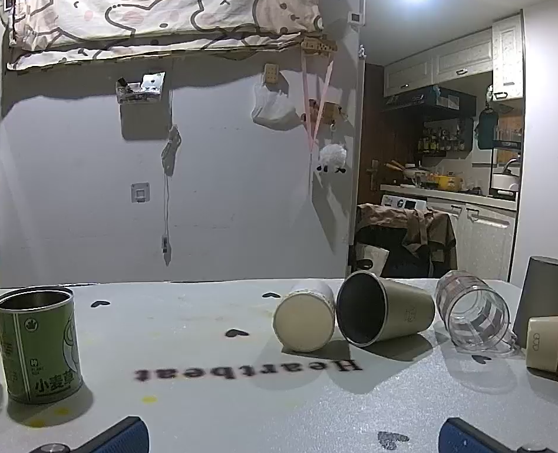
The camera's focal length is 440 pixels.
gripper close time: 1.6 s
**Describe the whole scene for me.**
A white table with printed hearts and lettering fills the foreground, with a green tin standing on the left and several cups and containers on the right, some lying on their sides. Behind it is a plain pale wall with a few things hanging on it and a patterned cloth along the top. On the right, an opening leads to a kitchen with white cabinets and a dark range hood.

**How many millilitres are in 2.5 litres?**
There are 2500 millilitres in 2.5 litres.

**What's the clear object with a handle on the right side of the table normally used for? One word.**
Drinking

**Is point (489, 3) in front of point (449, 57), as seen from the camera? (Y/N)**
Y

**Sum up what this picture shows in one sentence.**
A robot gripper's view across a white tabletop holding a green tin and several cups and containers, with a kitchen visible in the background.

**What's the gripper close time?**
The gripper close time is 1.6 s.

